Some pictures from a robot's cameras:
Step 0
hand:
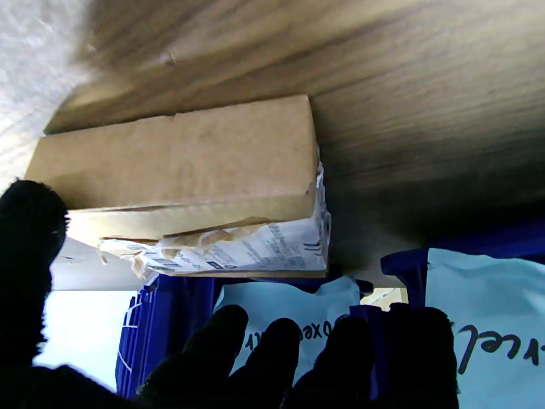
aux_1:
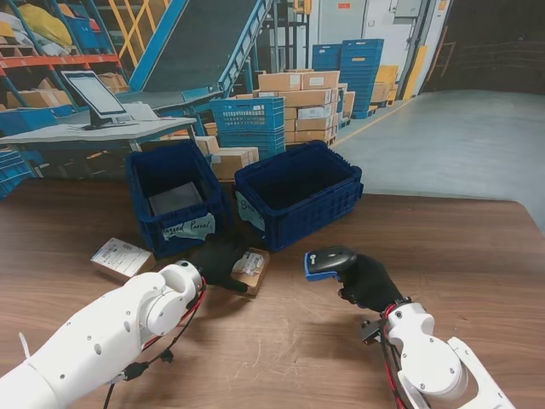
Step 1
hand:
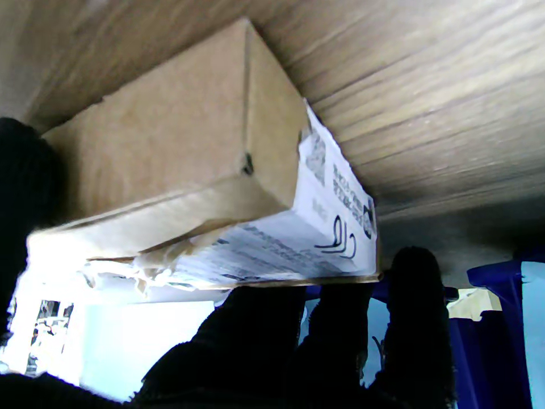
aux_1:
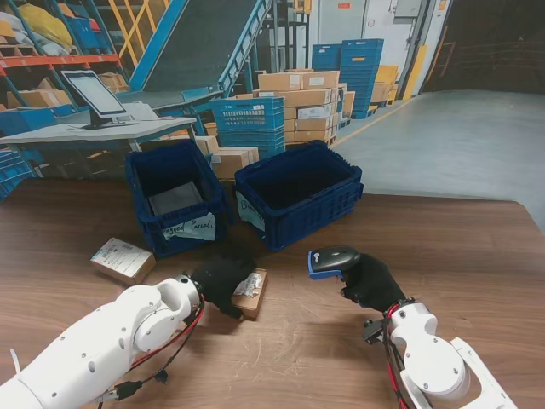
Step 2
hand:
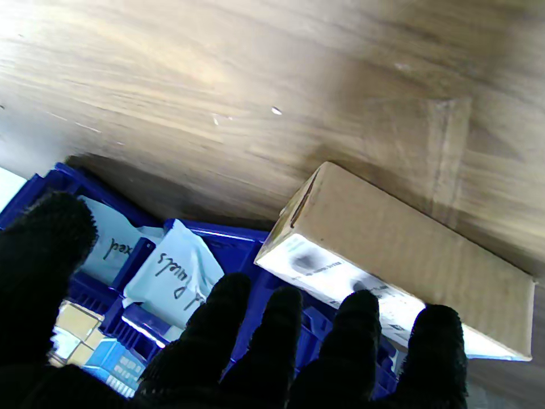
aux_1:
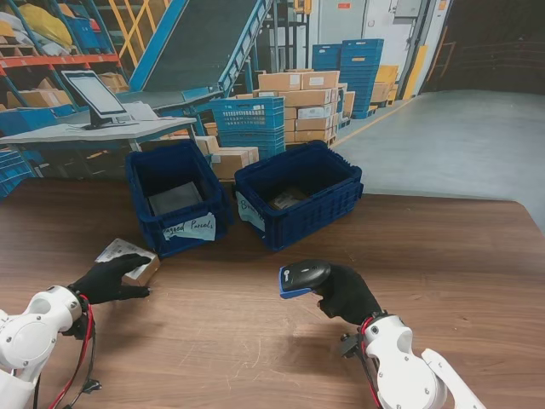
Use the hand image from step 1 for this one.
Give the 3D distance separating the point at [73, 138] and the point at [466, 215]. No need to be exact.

Looks like 0.16 meters.

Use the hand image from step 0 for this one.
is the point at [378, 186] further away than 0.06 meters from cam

yes

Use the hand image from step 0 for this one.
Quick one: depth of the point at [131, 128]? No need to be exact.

It's 0.10 meters away.

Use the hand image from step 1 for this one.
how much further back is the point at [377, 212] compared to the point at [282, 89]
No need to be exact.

0.08 meters behind.

